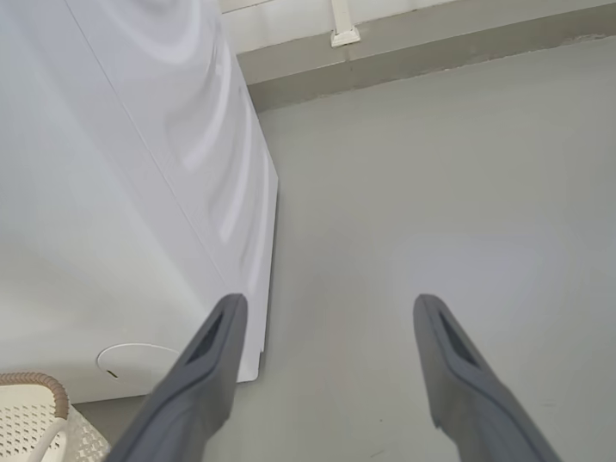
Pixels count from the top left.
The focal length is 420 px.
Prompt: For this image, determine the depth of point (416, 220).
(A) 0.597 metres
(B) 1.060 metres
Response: (A) 0.597 metres

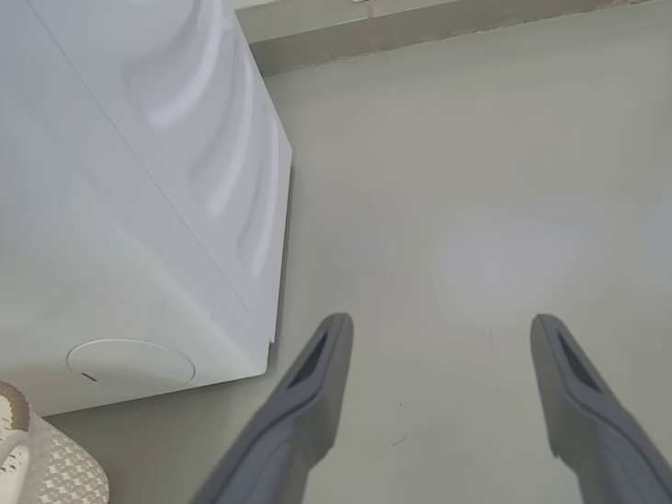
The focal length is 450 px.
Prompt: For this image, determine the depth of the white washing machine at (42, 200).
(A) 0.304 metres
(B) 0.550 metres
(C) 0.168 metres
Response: (A) 0.304 metres

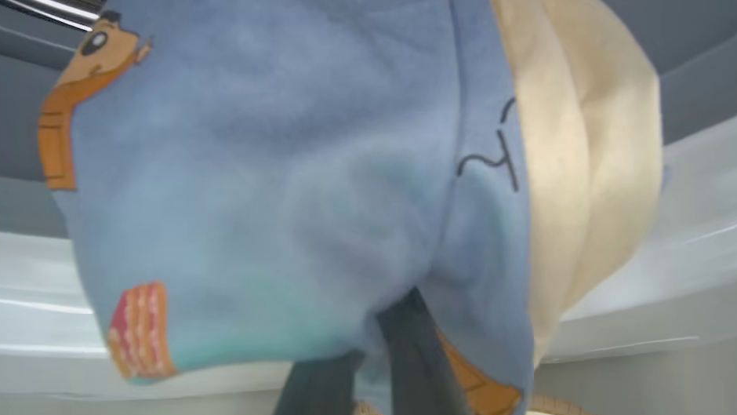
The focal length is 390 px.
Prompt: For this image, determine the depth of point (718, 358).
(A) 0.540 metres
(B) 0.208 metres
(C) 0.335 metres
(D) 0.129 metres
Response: (C) 0.335 metres

